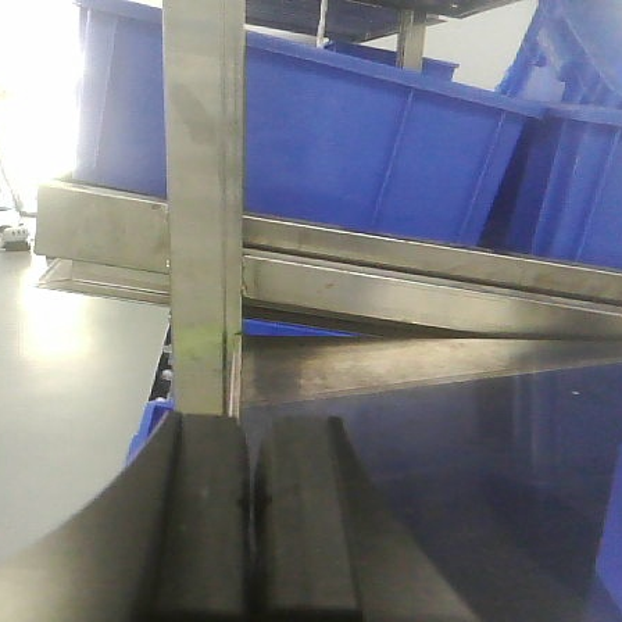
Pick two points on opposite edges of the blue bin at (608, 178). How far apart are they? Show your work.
Real size ≈ 14.5 cm
Edges: (595, 263), (619, 111)
Size in pixels = √((619 - 595)² + (263 - 111)²) = 154 px
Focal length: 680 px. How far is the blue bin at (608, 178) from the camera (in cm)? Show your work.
Distance from the camera = focal length · real size / size in pixels = 680 · 14.5 / 154 = 64.0 cm
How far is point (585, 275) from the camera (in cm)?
65.4
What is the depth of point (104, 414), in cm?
191.9
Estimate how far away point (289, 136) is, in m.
0.678
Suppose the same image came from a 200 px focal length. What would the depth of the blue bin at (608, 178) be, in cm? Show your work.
Distance from the camera = focal length · real size / size in pixels = 200 · 14.5 / 154 = 18.8 cm
